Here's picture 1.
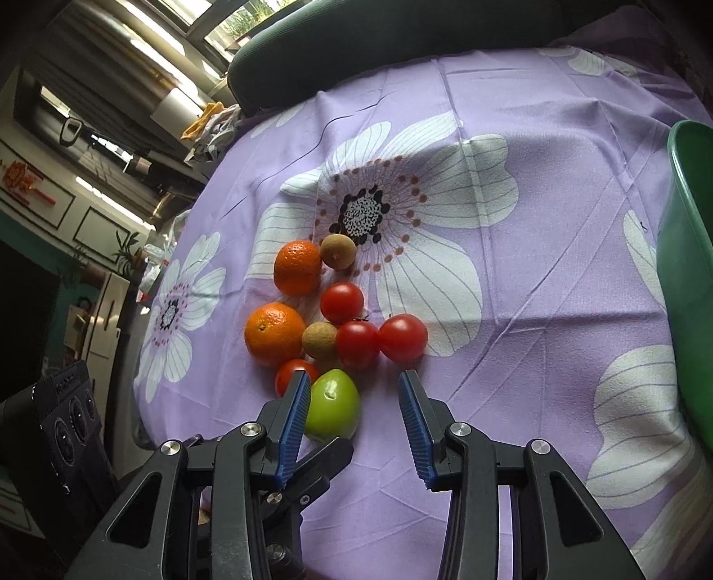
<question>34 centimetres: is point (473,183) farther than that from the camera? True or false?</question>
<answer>False</answer>
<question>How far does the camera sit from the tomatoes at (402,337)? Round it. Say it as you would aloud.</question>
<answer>Fifteen centimetres</answer>
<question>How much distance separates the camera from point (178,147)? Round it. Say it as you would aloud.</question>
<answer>Ninety-nine centimetres</answer>
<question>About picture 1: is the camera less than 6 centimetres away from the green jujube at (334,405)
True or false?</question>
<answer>False</answer>
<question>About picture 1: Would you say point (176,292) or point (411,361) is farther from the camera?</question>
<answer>Point (176,292)</answer>
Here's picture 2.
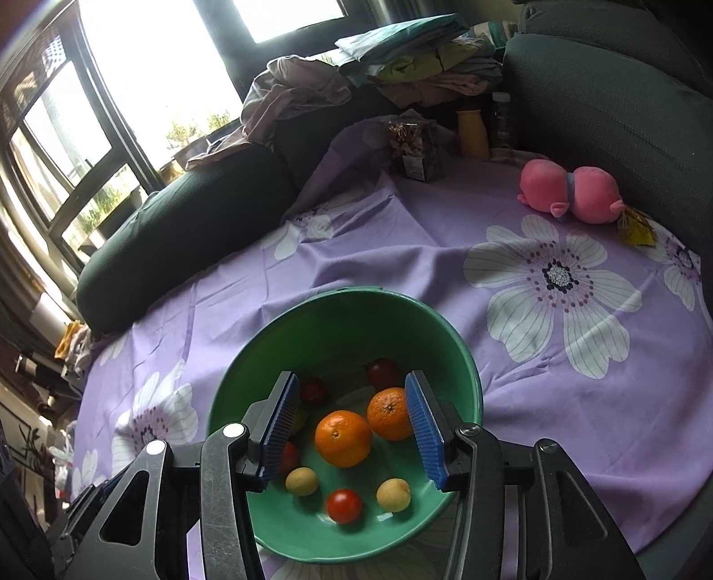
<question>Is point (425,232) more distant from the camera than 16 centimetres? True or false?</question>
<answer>True</answer>
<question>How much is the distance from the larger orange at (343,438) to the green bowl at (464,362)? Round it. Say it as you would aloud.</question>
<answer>Ten centimetres</answer>
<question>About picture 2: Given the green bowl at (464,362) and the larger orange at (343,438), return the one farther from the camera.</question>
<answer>The larger orange</answer>
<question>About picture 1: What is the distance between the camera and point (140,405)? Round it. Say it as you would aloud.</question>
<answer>Thirty-one centimetres</answer>
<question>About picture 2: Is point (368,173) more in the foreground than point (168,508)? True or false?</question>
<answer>False</answer>
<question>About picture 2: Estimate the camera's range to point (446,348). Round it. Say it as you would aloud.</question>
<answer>Eighteen centimetres</answer>
